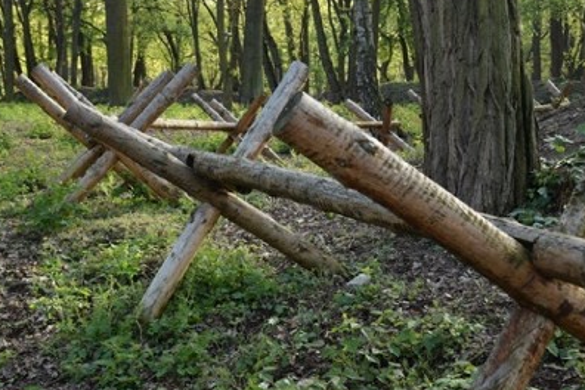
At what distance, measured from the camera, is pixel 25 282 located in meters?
6.45

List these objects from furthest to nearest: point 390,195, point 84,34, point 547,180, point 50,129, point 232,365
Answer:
point 84,34 → point 50,129 → point 547,180 → point 232,365 → point 390,195

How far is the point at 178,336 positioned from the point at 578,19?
3120 centimetres

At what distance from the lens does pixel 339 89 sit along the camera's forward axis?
26.1 meters

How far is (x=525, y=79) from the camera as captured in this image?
237 inches

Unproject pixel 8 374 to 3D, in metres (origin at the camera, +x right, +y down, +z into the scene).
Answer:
(-1.85, 1.17, 5.14)

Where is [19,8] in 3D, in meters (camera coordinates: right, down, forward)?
(-10.75, -7.34, 31.89)

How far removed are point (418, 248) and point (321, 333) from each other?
1.30 meters

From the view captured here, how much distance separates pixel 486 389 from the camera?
10.4ft

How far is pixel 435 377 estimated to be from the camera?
4233mm

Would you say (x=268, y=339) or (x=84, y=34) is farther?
(x=84, y=34)

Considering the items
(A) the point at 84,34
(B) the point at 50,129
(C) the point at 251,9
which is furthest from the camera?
(A) the point at 84,34

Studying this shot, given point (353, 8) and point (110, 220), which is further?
point (353, 8)

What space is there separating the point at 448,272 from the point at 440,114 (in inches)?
48.5

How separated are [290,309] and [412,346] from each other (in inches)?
47.8

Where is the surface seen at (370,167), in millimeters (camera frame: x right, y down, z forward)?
(240, -83, 2518)

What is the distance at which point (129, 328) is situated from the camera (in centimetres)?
545

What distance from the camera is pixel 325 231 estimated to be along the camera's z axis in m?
7.05

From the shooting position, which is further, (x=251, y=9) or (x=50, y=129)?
(x=251, y=9)

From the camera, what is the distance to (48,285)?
637 centimetres

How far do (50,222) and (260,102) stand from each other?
11.6ft

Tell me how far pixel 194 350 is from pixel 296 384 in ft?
3.53

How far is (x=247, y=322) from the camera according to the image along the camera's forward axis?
5.45 metres
